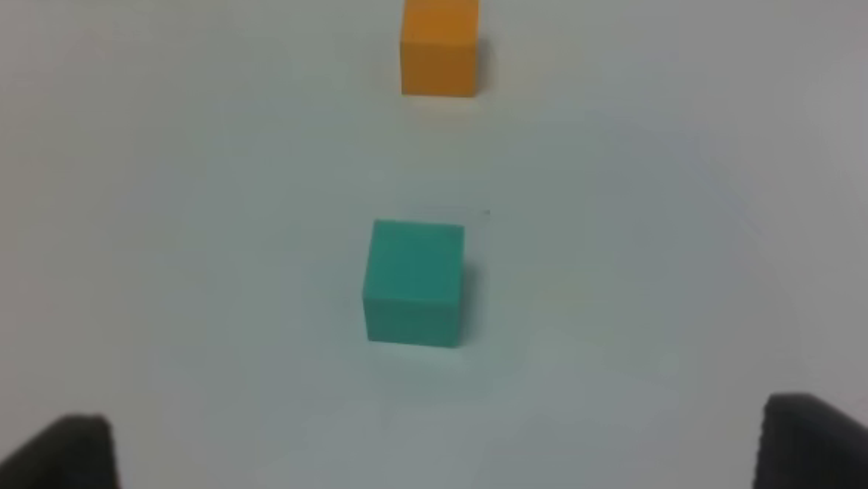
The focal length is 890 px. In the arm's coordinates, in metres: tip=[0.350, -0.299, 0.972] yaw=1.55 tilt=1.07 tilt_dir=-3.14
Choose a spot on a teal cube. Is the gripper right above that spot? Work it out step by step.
Teal cube: at (414, 282)
Going straight down, the gripper lands: below the picture
Offset right in the picture ≈ -0.003 m
Offset up in the picture ≈ 0.163 m
Picture right, in the arm's axes = (cos(yaw), sin(yaw)) = (cos(1.55), sin(1.55)) = (0.021, 1.000)
Picture up, in the arm's axes = (-sin(yaw), cos(yaw)) = (-1.000, 0.021)
Move = offset right × picture right + offset up × picture up = -0.003 × (0.021, 1.000) + 0.163 × (-1.000, 0.021) = (-0.163, 0.000) m
New position = tip + move = (0.350, -0.299) + (-0.163, 0.000) = (0.187, -0.299) m
Length of the move = √((-0.163)² + 0.000²) = 0.163 m
Lined up (within 0.02 m)? 0.163 ≥ 0.02, so no
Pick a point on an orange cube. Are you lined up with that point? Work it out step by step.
Orange cube: at (440, 42)
Going straight down, the gripper lands: below the picture
Offset right in the picture ≈ 0.014 m
Offset up in the picture ≈ 0.308 m
Picture right, in the arm's axes = (cos(yaw), sin(yaw)) = (cos(1.55), sin(1.55)) = (0.021, 1.000)
Picture up, in the arm's axes = (-sin(yaw), cos(yaw)) = (-1.000, 0.021)
Move = offset right × picture right + offset up × picture up = 0.014 × (0.021, 1.000) + 0.308 × (-1.000, 0.021) = (-0.308, 0.020) m
New position = tip + move = (0.350, -0.299) + (-0.308, 0.020) = (0.042, -0.279) m
Length of the move = √((-0.308)² + 0.020²) = 0.309 m
Lined up (within 0.02 m)? 0.309 ≥ 0.02, so no
